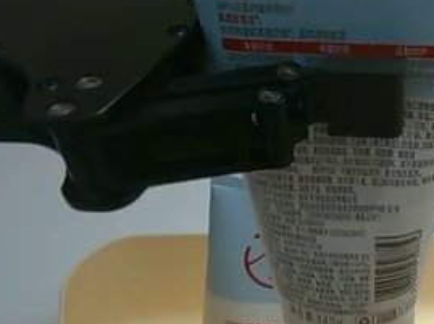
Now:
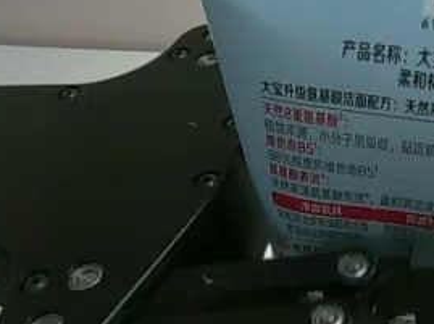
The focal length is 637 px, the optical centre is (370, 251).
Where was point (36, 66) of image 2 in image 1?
out of view
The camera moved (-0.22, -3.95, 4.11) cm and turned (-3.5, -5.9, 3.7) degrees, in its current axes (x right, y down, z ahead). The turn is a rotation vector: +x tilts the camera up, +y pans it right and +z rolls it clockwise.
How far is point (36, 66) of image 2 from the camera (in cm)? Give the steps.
In image 1: out of view, so can't triangulate
Depth ≈ 58.5 cm
